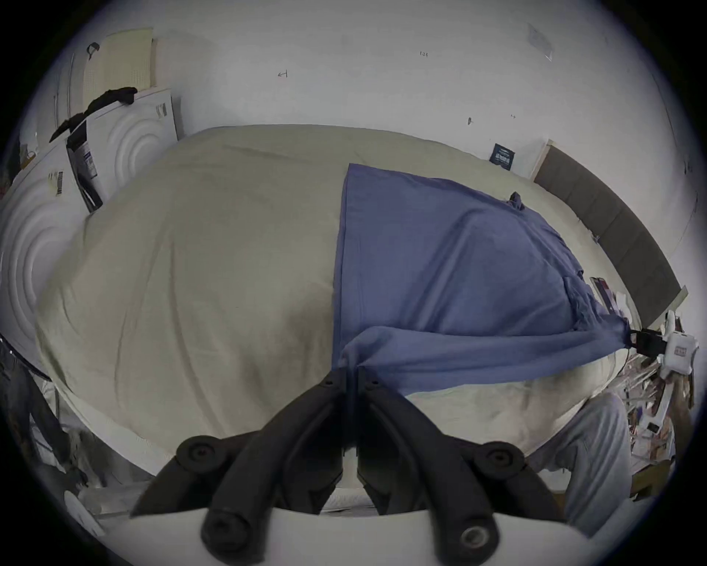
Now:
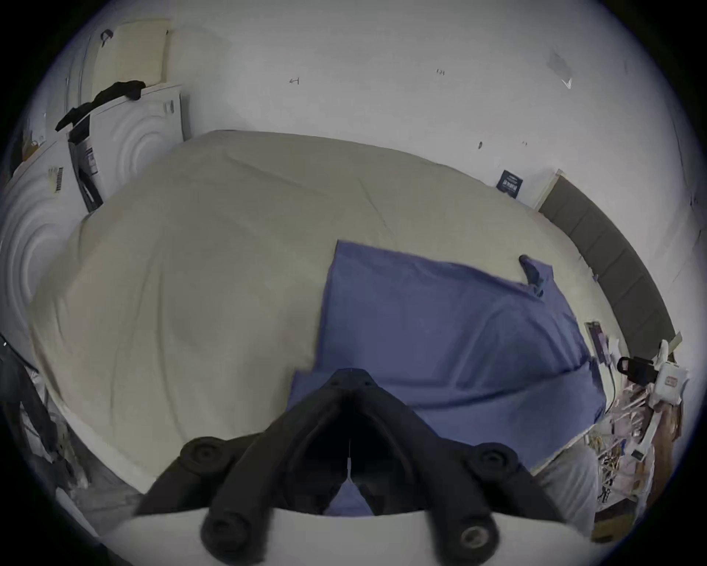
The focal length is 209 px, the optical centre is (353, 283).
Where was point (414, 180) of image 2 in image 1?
[407, 152]
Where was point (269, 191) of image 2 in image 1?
[271, 165]
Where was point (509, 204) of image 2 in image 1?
[502, 174]
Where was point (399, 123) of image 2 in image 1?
[388, 105]
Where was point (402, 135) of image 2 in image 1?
[391, 117]
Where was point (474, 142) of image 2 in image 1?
[462, 118]
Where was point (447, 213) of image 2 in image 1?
[441, 177]
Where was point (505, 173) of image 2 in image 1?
[496, 146]
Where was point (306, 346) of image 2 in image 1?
[319, 279]
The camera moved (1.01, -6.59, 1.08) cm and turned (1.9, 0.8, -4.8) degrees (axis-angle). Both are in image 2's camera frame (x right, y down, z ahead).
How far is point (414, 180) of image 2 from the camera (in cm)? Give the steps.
Same point in image 1: (407, 152)
Lens distortion: too large to triangulate
Estimated depth ≈ 57.6 cm
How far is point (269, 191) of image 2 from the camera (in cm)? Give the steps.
Same point in image 1: (271, 165)
Lens distortion: too large to triangulate
Estimated depth ≈ 37.2 cm
